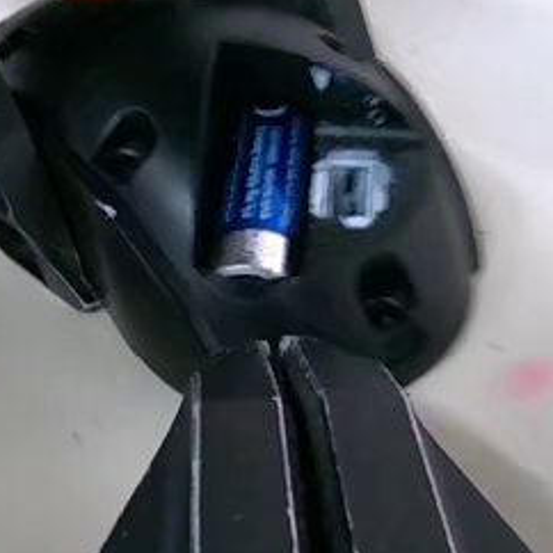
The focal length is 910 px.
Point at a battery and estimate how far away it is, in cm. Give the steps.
Pixel: (259, 215)
Opposite edges: (228, 187), (302, 198)
Size in pixels = √((302 − 228)² + (198 − 187)²) = 75 px
Actual size ≈ 1.1 cm
Depth = focal length × actual size ÷ size in pixels = 910 × 1.1 ÷ 75 = 13.3 cm
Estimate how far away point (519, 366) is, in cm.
13.7
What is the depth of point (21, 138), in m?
0.14
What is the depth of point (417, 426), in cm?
7.6
